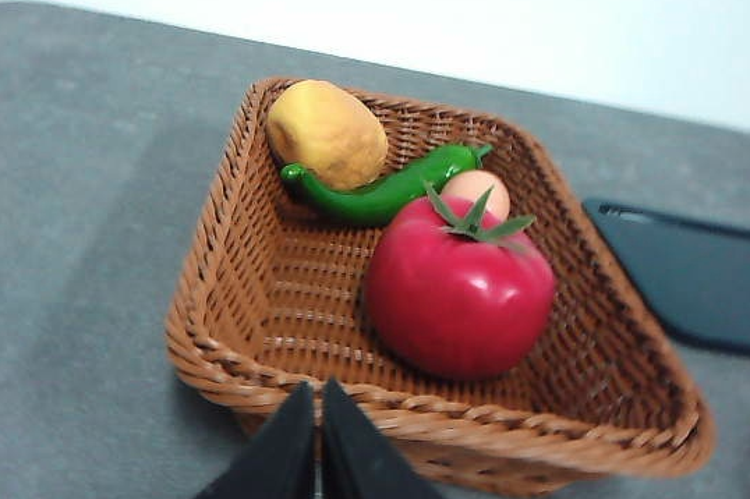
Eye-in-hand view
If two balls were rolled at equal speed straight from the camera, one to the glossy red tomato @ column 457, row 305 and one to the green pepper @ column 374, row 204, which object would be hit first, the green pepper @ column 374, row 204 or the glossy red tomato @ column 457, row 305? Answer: the glossy red tomato
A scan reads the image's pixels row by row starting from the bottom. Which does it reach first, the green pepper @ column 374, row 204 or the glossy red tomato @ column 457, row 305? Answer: the glossy red tomato
